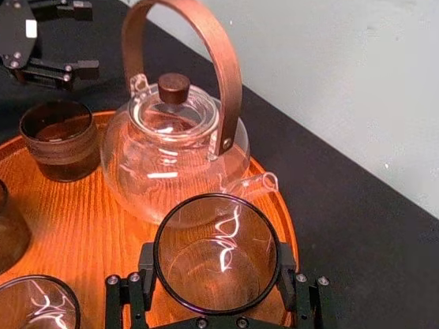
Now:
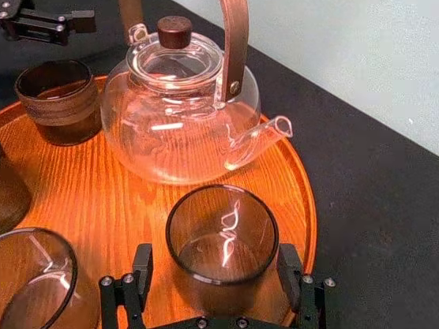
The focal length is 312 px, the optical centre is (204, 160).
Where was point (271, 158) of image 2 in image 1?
[259, 202]
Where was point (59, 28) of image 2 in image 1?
[66, 78]
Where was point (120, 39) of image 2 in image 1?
[119, 74]
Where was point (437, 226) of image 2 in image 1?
[407, 268]
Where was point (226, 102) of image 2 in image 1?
[219, 156]
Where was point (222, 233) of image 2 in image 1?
hidden
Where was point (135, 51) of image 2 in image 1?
[135, 100]
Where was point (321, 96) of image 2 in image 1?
[306, 137]
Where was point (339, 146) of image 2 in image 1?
[321, 188]
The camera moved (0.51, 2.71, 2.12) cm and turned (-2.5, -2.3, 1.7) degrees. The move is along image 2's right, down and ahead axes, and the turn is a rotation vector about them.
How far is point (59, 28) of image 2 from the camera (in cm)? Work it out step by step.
Match in image 1: (66, 78)
Lens distortion: small
With the camera's turn undone = (66, 78) rotated by (2.5, 2.3, -1.7) degrees = (77, 69)
Parallax in y = 69 − 28 = 41 px
Pixels from centre = 69 − 160 = -91 px
Depth = (focal length × move down − pixels from centre × move ahead) / parallax = (312 × 2.71 − (-91) × 2.12) / 41 = (845.52 − (-192.92)) / 41 = 1038.44 / 41 = 25.3 cm
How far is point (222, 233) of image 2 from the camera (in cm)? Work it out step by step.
Match in image 1: hidden, so can't triangulate
Estimated depth ≈ 22.7 cm
